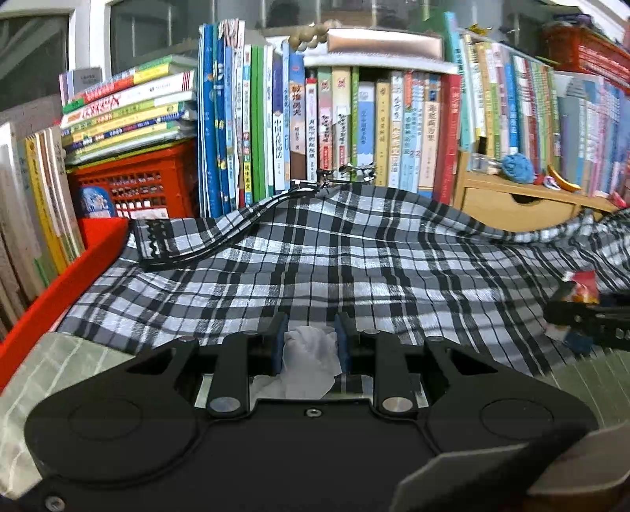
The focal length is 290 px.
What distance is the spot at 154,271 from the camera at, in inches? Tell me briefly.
The z-distance from the camera to the spot at 154,271 is 12.4 in.
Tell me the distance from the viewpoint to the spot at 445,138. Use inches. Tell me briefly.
Measured from the camera, the spot at 445,138 is 13.9 in away.
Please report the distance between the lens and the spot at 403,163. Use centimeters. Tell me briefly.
Looking through the camera, the spot at 403,163 is about 39.8 cm away.
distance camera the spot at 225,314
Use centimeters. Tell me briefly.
The camera sees the spot at 225,314 at a depth of 27.1 cm.
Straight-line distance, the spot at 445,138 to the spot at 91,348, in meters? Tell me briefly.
Measured in 3D, the distance from the spot at 445,138 to the spot at 91,348 is 0.473 m.
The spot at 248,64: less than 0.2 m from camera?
Nope
